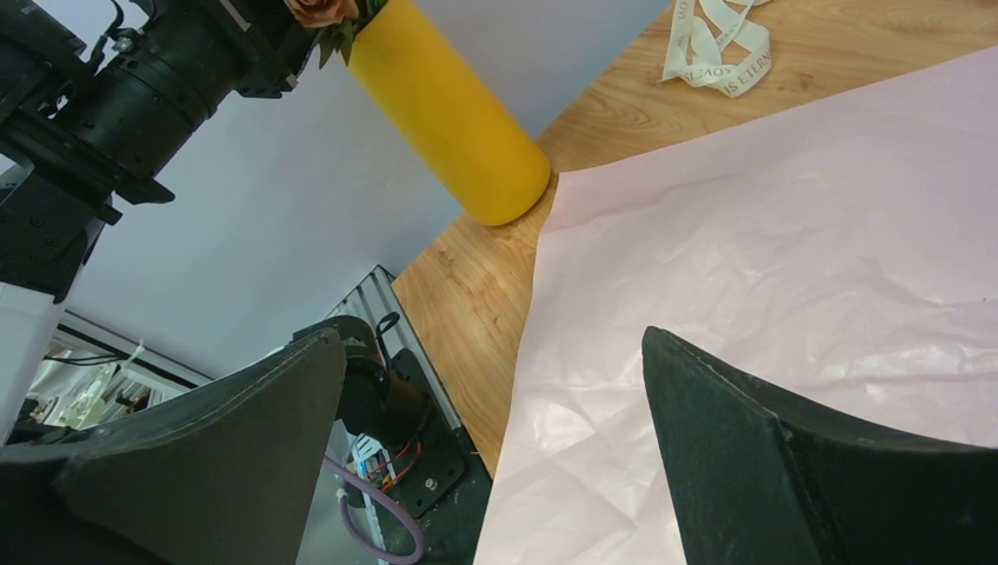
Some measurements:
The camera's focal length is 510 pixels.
- distance, fingertips to the paper located at (787, 238): 342 mm
- distance from fingertips to the vase: 433 mm
